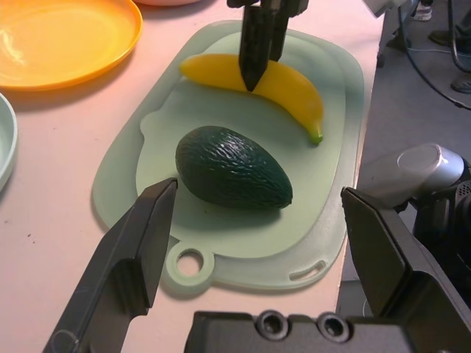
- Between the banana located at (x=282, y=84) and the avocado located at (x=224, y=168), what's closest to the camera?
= avocado
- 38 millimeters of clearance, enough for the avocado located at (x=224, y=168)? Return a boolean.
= false
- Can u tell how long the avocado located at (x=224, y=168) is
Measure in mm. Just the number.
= 88
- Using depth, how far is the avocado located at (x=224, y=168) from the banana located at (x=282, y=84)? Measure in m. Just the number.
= 0.131
